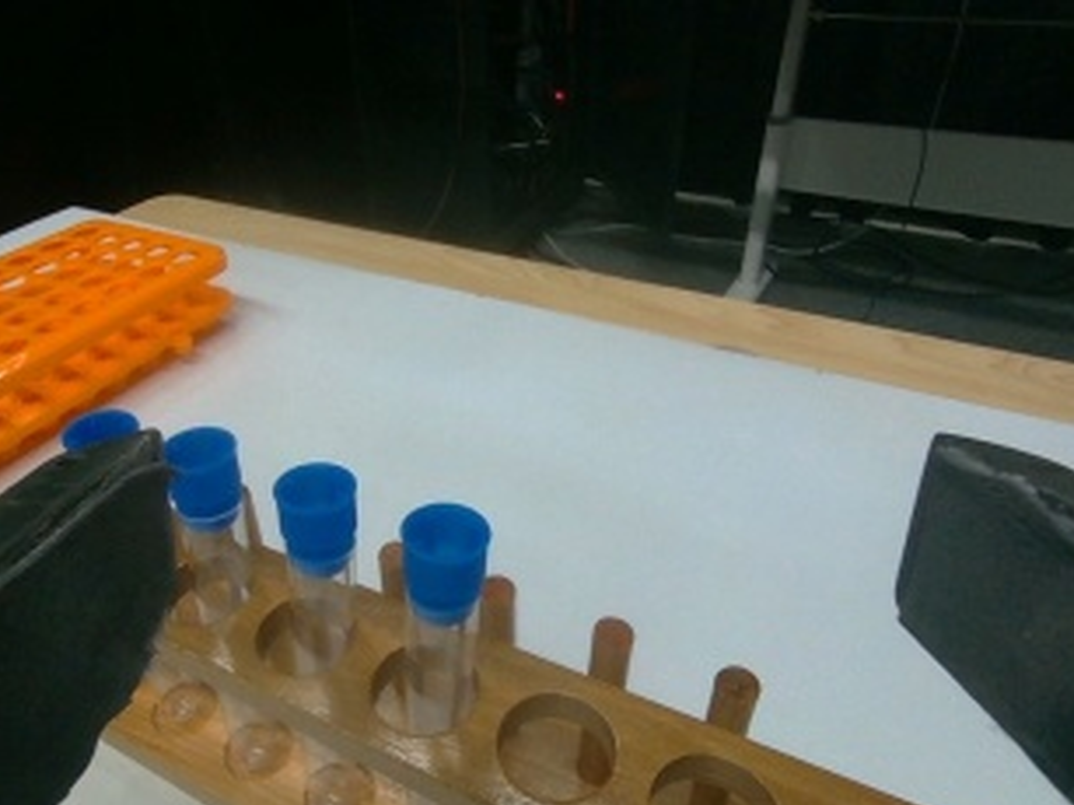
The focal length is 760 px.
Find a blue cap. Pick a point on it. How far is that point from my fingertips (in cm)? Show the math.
Where the fingertips would meet: pixel (517, 463), depth: about 11.2 cm
Blue cap: pixel (446, 533), depth: about 14.4 cm
Ahead = object depth - fingertip depth = 14.4 - 11.2 = 3.2 cm
Right of the fingertips: about -1.1 cm
Down from the fingertips: about 1.5 cm
Total distance = sqrt(ahead^2 + right^2 + down^2) = sqrt(3.2^2 + (-1.1)^2 + 1.5^2) = 3.7 cm
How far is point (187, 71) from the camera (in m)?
1.55
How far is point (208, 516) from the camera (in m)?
0.16
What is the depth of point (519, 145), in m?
1.84
